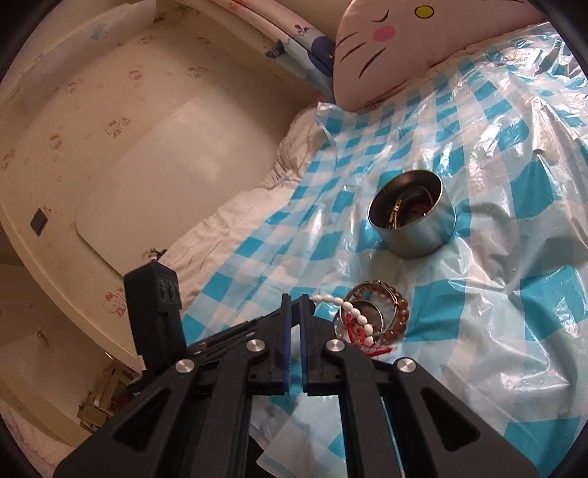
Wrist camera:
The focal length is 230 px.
depth of the surface at (201, 77)

0.878 m

What's the camera depth reading for the surface at (164, 321)?

0.143 m

Find the distance between the surface at (374, 111) and the camera.

0.713 m

Nearer to camera: the surface at (284, 284), or the surface at (397, 85)?

the surface at (284, 284)

how far the surface at (374, 111) from the surface at (267, 80)

0.762 m

Camera distance of the surface at (267, 80)?

1.079 m

Guess how far the surface at (350, 277) is from the lens.

0.281 m

